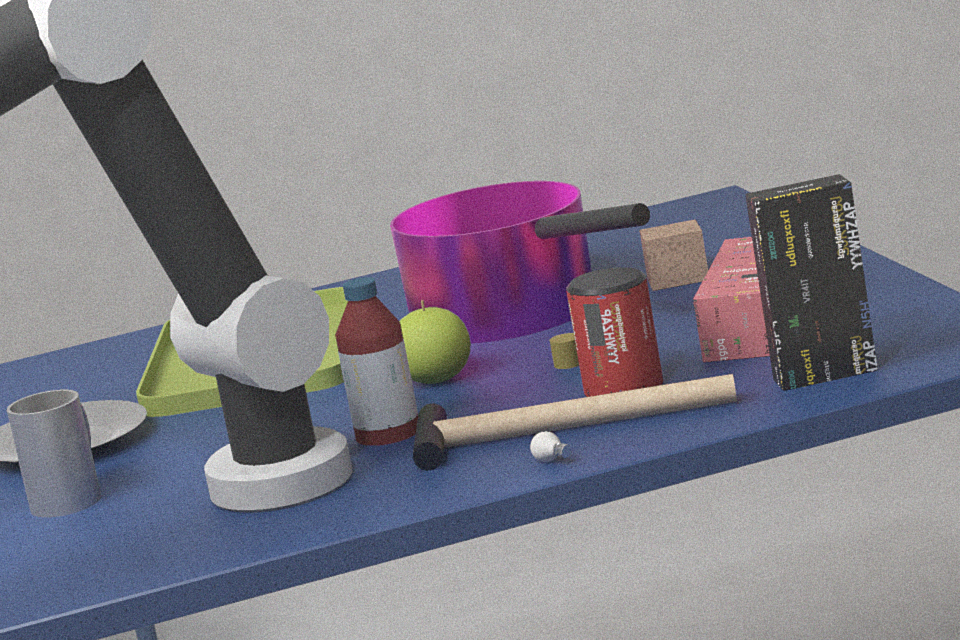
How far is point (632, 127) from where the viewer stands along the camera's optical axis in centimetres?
524.2

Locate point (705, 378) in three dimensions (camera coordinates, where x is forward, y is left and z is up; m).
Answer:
(2.413, -0.201, -0.052)

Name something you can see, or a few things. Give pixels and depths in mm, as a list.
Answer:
- can (614, 331): 2447 mm
- cylinder (564, 351): 2595 mm

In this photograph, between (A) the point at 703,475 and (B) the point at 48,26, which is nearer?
(B) the point at 48,26

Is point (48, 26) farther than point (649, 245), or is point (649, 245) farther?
point (649, 245)

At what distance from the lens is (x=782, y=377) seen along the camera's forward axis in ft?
7.931

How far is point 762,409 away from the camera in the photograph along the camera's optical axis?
2.384m

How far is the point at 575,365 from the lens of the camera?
2.600 m

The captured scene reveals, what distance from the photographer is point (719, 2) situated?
5.142 meters

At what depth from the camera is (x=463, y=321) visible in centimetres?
273.3

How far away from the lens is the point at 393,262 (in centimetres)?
540.2

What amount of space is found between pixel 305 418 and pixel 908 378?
1.753 ft

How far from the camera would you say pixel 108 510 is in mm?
2432

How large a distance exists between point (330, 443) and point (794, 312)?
0.428 meters

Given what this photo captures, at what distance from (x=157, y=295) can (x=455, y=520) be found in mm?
3296

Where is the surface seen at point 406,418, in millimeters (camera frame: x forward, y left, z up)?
(2476, 67, -90)

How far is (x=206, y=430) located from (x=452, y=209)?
0.423m

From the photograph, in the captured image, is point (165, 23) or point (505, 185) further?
point (165, 23)
